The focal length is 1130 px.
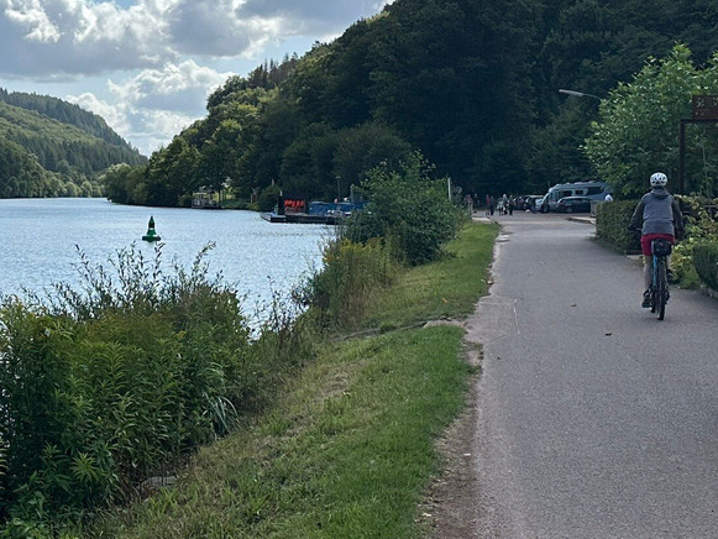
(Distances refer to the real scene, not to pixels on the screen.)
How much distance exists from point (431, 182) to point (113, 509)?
24005 millimetres

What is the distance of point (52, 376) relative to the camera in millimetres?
8240

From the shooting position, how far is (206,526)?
652 cm

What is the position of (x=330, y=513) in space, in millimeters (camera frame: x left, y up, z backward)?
(156, -1306, -6171)

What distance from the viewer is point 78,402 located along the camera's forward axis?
26.4ft

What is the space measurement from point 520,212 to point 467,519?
234ft

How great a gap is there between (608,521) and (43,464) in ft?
14.0

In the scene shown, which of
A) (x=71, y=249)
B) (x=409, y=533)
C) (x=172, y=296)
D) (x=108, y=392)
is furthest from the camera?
(x=71, y=249)

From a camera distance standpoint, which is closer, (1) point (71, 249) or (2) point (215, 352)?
(2) point (215, 352)

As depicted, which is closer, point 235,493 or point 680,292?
point 235,493

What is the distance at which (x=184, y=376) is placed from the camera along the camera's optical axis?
1011 cm

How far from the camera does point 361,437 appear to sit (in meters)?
8.03

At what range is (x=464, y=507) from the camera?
637cm

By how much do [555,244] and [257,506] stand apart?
27161mm

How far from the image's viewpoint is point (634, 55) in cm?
7815

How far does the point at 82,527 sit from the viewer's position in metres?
7.78

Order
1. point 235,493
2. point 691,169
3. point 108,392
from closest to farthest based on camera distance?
point 235,493, point 108,392, point 691,169

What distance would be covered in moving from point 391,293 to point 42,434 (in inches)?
480

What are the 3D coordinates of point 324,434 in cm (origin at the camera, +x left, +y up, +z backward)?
(26, -123, -856)

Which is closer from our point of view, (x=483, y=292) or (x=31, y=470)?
(x=31, y=470)

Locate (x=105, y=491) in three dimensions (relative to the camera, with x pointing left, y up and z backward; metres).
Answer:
(1.82, -1.59, -8.17)

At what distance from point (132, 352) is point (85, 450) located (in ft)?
4.02

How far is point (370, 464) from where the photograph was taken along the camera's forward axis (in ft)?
23.4
